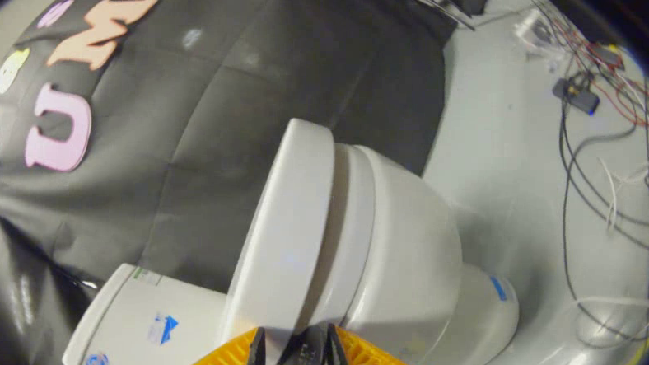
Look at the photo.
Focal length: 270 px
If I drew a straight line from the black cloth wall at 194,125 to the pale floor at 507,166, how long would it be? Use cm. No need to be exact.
approx 75 cm
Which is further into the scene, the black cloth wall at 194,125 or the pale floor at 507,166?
The black cloth wall is the more distant one.
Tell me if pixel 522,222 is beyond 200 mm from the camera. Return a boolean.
True
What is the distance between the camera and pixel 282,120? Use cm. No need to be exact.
Maybe 67 cm.
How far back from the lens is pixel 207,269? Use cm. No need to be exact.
The camera is 70 cm from pixel 207,269.
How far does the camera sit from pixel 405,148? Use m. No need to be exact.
Roughly 0.76 m from the viewpoint.
